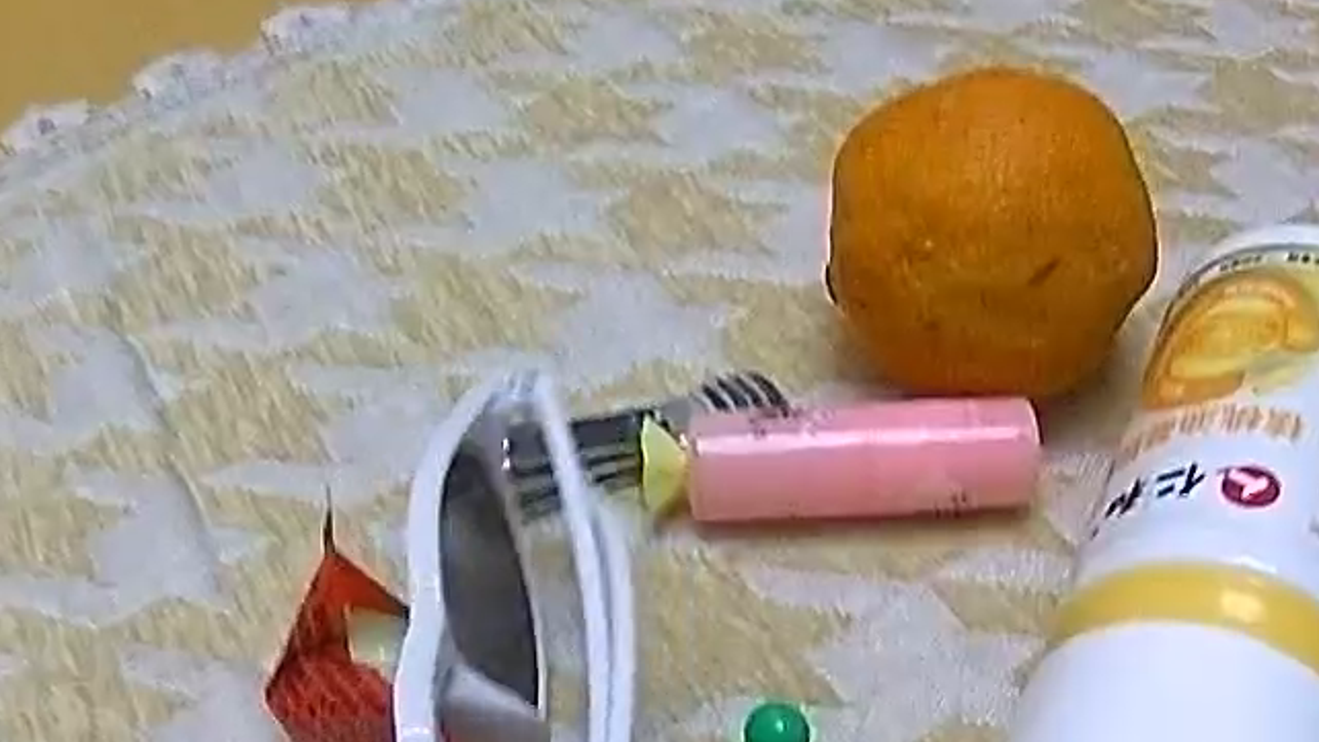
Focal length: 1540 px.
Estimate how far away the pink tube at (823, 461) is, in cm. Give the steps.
Actual span ≈ 5.4 cm
Opposite edges: (683, 468), (1041, 452)
Span in the image = √((1041 - 683)² + (468 - 452)²) = 358 px
Distance = focal length × actual span / span in the image = 1540 × 5.4 / 358 = 23.2 cm
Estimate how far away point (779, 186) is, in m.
0.298
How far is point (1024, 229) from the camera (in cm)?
21.5
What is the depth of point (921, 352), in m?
0.230
